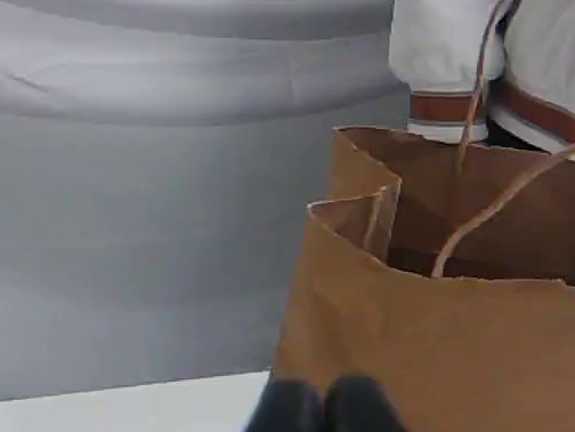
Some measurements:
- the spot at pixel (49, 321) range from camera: 133 centimetres
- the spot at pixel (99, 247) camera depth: 131 centimetres
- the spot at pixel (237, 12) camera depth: 123 centimetres
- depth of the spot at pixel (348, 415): 10 centimetres
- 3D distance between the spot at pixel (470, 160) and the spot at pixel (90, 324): 89 centimetres
